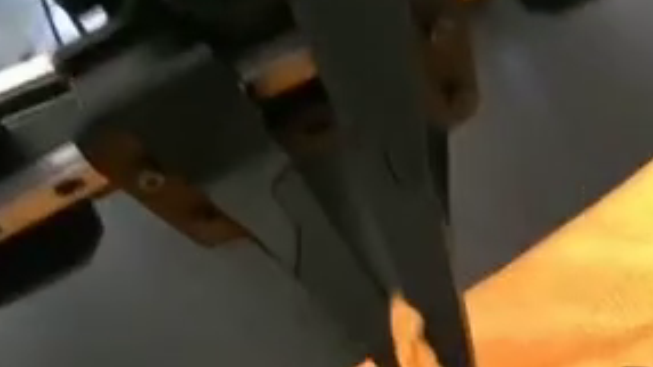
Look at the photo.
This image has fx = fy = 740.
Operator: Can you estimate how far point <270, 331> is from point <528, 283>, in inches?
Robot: 3.7
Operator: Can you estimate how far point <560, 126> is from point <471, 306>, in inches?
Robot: 4.1
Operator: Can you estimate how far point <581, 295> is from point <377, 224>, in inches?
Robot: 3.8
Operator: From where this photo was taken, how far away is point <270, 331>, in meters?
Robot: 0.257
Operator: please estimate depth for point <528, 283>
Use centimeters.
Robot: 21.0
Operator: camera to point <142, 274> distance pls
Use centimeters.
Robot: 31.9
